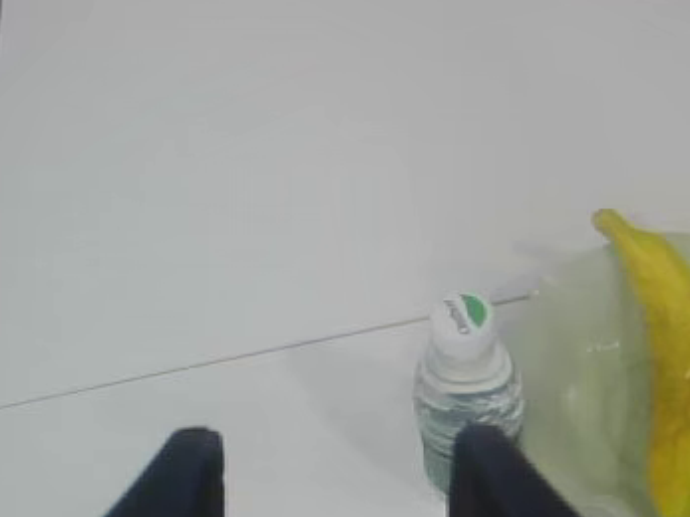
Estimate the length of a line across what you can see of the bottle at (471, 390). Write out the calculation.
Real size ≈ 5.7 cm
Opposite edges: (414, 400), (520, 382)
Size in the image = √((520 − 414)² + (400 − 382)²) = 108 px
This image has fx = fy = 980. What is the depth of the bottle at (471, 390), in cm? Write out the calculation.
Distance from the camera = focal length × real size / size in the image = 980 × 5.7 / 108 = 51.7 cm
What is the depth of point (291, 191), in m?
0.80
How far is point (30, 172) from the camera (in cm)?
86.5
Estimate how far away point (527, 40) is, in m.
0.86
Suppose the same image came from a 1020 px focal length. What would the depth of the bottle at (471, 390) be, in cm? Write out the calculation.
Distance from the camera = focal length × real size / size in the image = 1020 × 5.7 / 108 = 53.8 cm
